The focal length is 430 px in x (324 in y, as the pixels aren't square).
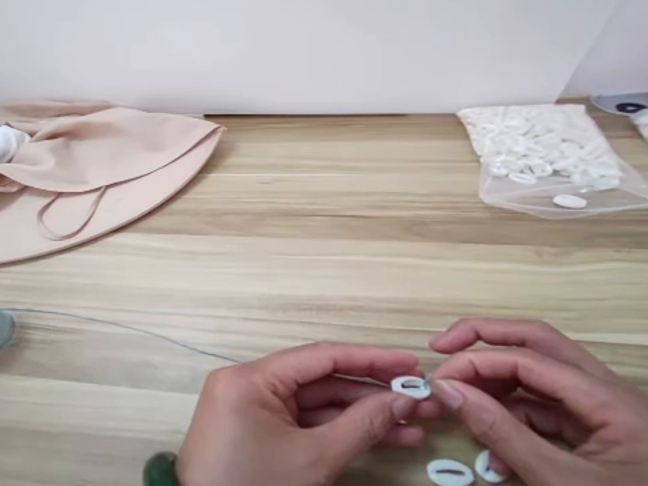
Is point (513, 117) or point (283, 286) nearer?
point (283, 286)

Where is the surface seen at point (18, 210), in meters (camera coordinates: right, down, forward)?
(-0.273, -0.036, 0.339)

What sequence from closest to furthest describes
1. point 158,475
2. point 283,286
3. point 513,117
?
point 158,475 → point 283,286 → point 513,117

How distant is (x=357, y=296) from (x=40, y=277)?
0.773 feet

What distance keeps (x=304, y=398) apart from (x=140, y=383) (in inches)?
4.11

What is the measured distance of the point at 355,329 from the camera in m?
0.287

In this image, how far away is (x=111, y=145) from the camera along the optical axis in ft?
1.233

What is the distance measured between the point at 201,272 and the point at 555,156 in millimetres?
309

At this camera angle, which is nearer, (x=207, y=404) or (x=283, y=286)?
(x=207, y=404)

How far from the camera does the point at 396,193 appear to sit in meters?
0.368

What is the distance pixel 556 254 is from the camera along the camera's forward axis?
1.081ft

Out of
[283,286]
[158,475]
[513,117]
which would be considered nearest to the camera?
[158,475]

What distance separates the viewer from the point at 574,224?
1.129 feet

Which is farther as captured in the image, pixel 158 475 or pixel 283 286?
pixel 283 286

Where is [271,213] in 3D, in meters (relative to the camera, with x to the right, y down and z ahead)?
(-0.044, -0.033, 0.349)

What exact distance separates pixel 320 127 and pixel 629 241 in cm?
26.9

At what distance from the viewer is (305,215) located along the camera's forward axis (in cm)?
34.7

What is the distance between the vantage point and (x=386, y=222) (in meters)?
0.344

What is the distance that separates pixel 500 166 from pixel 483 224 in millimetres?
74

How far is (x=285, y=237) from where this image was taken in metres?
0.331

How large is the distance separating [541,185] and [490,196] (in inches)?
2.18

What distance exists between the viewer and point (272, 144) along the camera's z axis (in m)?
0.406

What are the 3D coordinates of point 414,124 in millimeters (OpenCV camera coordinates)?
(90, -159, 433)
